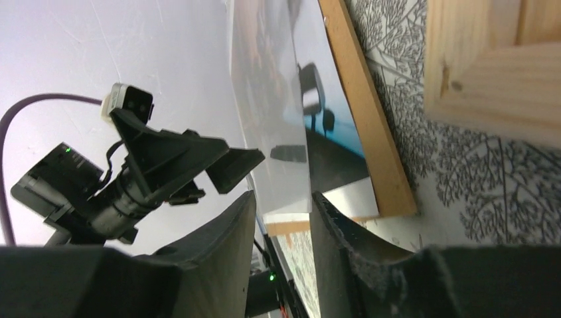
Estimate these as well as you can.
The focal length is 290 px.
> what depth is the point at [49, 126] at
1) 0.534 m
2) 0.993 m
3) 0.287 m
1)
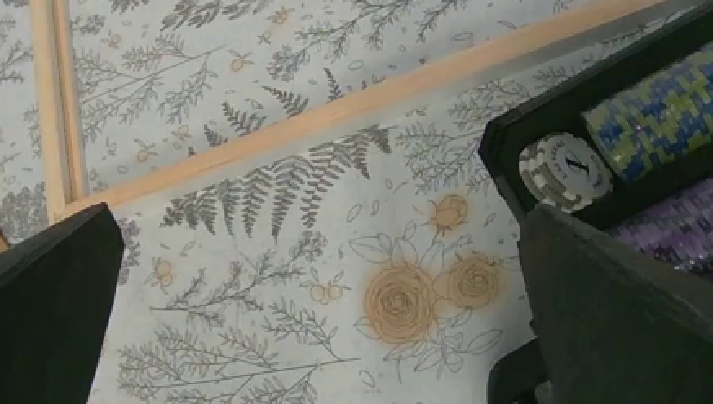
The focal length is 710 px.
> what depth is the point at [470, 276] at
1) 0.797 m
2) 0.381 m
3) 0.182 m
2)
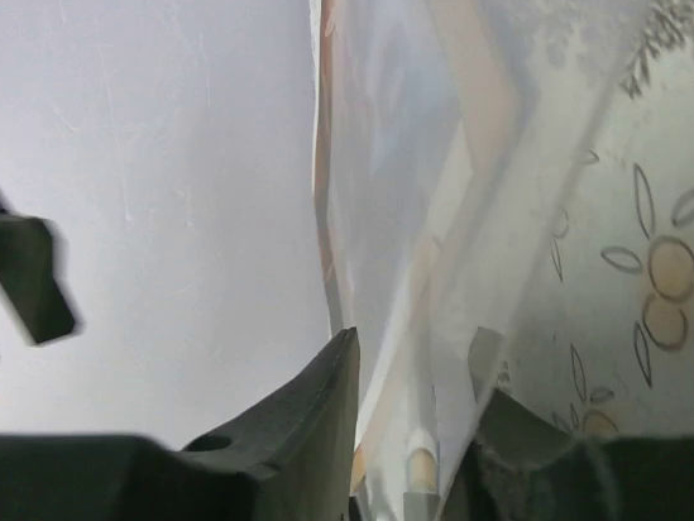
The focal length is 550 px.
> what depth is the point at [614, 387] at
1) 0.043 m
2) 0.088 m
2)
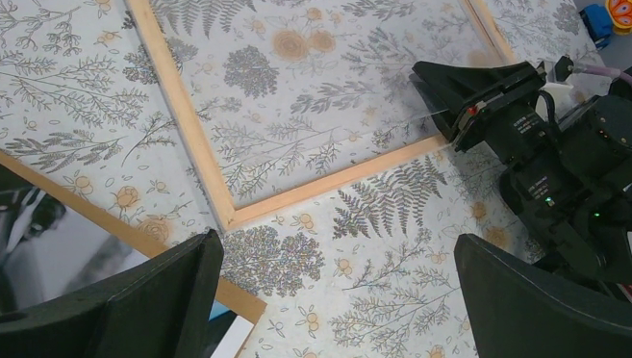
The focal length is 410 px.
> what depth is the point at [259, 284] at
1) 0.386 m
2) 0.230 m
1)
